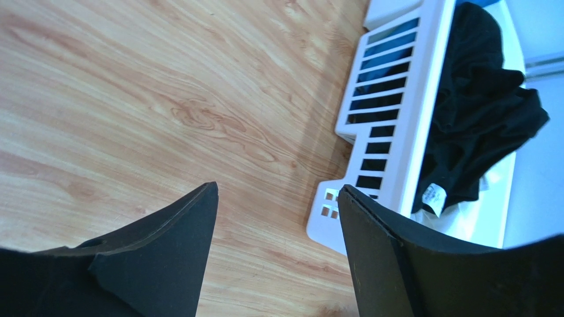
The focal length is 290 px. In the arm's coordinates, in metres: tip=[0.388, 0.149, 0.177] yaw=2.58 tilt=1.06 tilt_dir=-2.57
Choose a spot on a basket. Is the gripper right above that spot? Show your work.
Basket: at (391, 132)
Going straight down, the gripper lands at: (181, 179)
Offset right in the picture ≈ 0.191 m
Offset up in the picture ≈ 0.047 m
Picture right, in the arm's axes = (cos(yaw), sin(yaw)) = (cos(2.58), sin(2.58)) = (-0.846, 0.533)
Picture up, in the arm's axes = (-sin(yaw), cos(yaw)) = (-0.533, -0.846)
Move = offset right * picture right + offset up * picture up = 0.191 * (-0.846, 0.533) + 0.047 * (-0.533, -0.846) = (-0.187, 0.062) m
Goal = tip + move = (0.388, 0.149) + (-0.187, 0.062) = (0.201, 0.211) m
Distance to move = sqrt((-0.187)^2 + 0.062^2) = 0.197 m
Lined up (within 0.02 m)? 0.197 >= 0.02, so no
